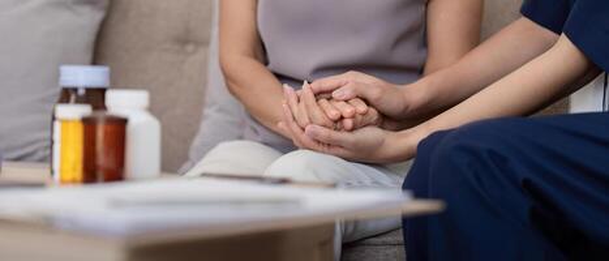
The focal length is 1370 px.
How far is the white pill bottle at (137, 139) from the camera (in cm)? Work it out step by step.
Edge pixels: (126, 89), (149, 177)
Actual span ≈ 9.9 cm
Span in pixels = √((149 - 126)² + (177 - 89)²) = 91 px
Distance from the camera = focal length · actual span / span in pixels = 1370 · 9.9 / 91 = 149.0 cm
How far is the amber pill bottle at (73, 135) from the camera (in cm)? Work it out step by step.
Edge pixels: (85, 65), (69, 182)
Actual span ≈ 13.4 cm
Span in pixels = √((85 - 69)² + (182 - 65)²) = 118 px
Distance from the camera = focal length · actual span / span in pixels = 1370 · 13.4 / 118 = 155.6 cm
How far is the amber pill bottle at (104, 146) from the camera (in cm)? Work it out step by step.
Edge pixels: (104, 110), (104, 182)
Actual span ≈ 7.4 cm
Span in pixels = 182 - 110 = 72 px
Distance from the camera = focal length · actual span / span in pixels = 1370 · 7.4 / 72 = 140.8 cm
